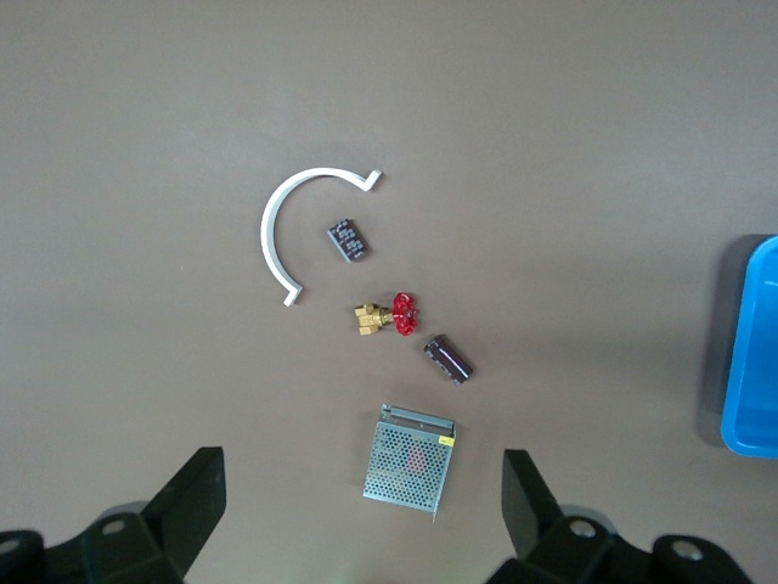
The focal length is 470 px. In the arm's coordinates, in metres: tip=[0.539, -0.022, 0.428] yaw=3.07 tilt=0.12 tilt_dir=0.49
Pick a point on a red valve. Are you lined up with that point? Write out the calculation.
Red valve: at (404, 310)
Going straight down, the gripper lands at: (420, 293)
Offset right in the picture ≈ -0.017 m
Offset up in the picture ≈ -0.014 m
Picture right, in the arm's axes = (cos(yaw), sin(yaw)) = (cos(3.07), sin(3.07)) = (-0.997, 0.072)
Picture up, in the arm's axes = (-sin(yaw), cos(yaw)) = (-0.072, -0.997)
Move = offset right × picture right + offset up × picture up = -0.017 × (-0.997, 0.072) + (-0.014) × (-0.072, -0.997) = (0.018, 0.013) m
Goal = tip + move = (0.539, -0.022) + (0.018, 0.013) = (0.557, -0.009) m
Length of the move = √(0.018² + 0.013²) = 0.022 m
Lined up (within 0.02 m)? 0.022 ≥ 0.02, so no
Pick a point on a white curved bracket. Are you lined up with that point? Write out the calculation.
White curved bracket: at (366, 183)
Going straight down, the gripper lands at: (420, 293)
Offset right in the picture ≈ -0.060 m
Offset up in the picture ≈ 0.134 m
Picture right, in the arm's axes = (cos(yaw), sin(yaw)) = (cos(3.07), sin(3.07)) = (-0.997, 0.072)
Picture up, in the arm's axes = (-sin(yaw), cos(yaw)) = (-0.072, -0.997)
Move = offset right × picture right + offset up × picture up = -0.060 × (-0.997, 0.072) + 0.134 × (-0.072, -0.997) = (0.050, -0.138) m
Goal = tip + move = (0.539, -0.022) + (0.050, -0.138) = (0.589, -0.160) m
Length of the move = √(0.050² + (-0.138)²) = 0.147 m
Lined up (within 0.02 m)? 0.147 ≥ 0.02, so no
